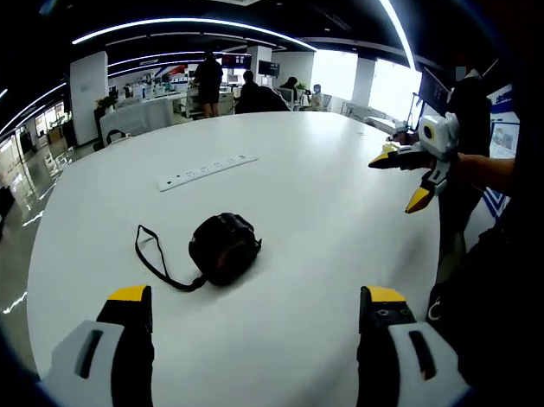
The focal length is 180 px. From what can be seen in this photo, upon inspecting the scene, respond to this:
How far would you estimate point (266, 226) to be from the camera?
12.73 inches

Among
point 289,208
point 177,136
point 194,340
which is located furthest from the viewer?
point 177,136

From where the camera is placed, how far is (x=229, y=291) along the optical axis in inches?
8.64

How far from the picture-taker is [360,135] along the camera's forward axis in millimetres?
1086

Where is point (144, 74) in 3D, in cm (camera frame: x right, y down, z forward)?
(-388.5, -402.8, 349.4)

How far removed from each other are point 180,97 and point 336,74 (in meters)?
4.956

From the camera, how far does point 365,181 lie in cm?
52.7

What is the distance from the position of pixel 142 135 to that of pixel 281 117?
0.840m

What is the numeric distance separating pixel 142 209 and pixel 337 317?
0.405 meters

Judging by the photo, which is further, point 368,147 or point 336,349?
point 368,147

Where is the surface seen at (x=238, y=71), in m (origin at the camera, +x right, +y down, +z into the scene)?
(-0.679, -2.800, 3.067)

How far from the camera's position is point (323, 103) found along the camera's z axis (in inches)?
191.89

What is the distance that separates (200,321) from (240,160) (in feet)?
1.437

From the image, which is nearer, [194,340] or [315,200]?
[194,340]

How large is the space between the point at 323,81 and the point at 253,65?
113.66 inches

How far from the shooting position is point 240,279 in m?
0.236

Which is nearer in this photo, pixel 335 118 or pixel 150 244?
pixel 150 244

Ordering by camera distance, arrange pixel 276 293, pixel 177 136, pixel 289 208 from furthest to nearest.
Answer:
pixel 177 136
pixel 289 208
pixel 276 293

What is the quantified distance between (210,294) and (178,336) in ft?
0.249

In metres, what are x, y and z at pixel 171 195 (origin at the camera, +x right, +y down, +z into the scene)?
(-0.221, -0.018, 0.360)

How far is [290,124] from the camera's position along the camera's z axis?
3.225ft

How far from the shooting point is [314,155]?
0.618 m

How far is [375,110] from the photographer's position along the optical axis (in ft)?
14.197
